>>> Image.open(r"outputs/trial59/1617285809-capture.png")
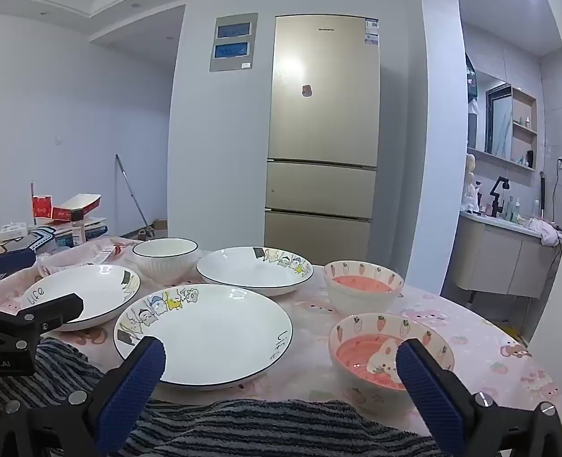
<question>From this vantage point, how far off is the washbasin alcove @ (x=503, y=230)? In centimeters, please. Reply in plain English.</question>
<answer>The estimated depth of the washbasin alcove @ (x=503, y=230) from the camera is 116.2 centimetres.</answer>
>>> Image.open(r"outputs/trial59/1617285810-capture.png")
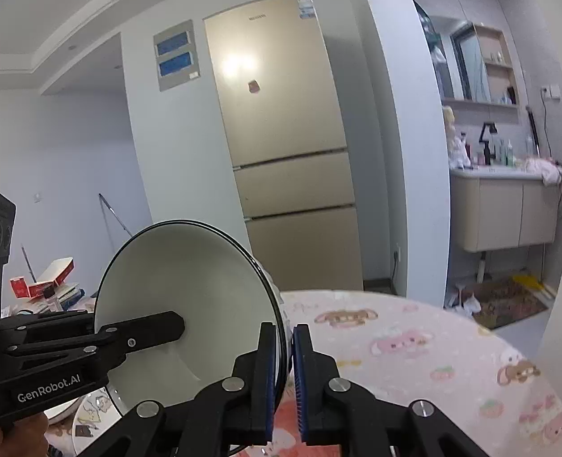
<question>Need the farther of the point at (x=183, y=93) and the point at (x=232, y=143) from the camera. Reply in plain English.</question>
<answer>Comparing the point at (x=183, y=93) with the point at (x=232, y=143), the object at greater depth is the point at (x=183, y=93).</answer>
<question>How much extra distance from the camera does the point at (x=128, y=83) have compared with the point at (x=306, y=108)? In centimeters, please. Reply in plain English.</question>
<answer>The depth gap between the point at (x=306, y=108) and the farther point at (x=128, y=83) is 56.5 centimetres.</answer>
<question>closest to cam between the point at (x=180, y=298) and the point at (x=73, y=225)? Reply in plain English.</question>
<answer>Comparing the point at (x=180, y=298) with the point at (x=73, y=225), the nearer to the camera is the point at (x=180, y=298).</answer>
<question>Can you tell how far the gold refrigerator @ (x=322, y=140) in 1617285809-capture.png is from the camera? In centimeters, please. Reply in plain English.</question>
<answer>The gold refrigerator @ (x=322, y=140) in 1617285809-capture.png appears at a camera distance of 124.0 centimetres.</answer>
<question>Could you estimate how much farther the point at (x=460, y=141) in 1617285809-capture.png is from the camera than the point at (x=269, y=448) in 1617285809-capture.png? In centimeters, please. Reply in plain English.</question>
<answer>The point at (x=460, y=141) in 1617285809-capture.png sits deeper in the scene than the point at (x=269, y=448) in 1617285809-capture.png, by 102.8 centimetres.</answer>
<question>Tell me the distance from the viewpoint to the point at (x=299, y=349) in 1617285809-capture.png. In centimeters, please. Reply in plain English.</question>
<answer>The point at (x=299, y=349) in 1617285809-capture.png sits 29.6 centimetres from the camera.</answer>
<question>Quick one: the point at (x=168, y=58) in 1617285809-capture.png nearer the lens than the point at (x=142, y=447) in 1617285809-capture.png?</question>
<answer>no</answer>
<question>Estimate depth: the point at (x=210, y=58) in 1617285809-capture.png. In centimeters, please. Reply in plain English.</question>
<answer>From the look of it, the point at (x=210, y=58) in 1617285809-capture.png is 173.0 centimetres from the camera.</answer>
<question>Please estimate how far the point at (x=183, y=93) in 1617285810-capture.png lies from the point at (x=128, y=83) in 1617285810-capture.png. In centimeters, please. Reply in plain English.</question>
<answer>Going straight from the point at (x=183, y=93) in 1617285810-capture.png to the point at (x=128, y=83) in 1617285810-capture.png covers 53.8 centimetres.</answer>
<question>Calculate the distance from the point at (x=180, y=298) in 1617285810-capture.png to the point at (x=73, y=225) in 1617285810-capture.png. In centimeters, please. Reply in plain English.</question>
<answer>The distance separating the point at (x=180, y=298) in 1617285810-capture.png and the point at (x=73, y=225) in 1617285810-capture.png is roughly 304.0 centimetres.</answer>
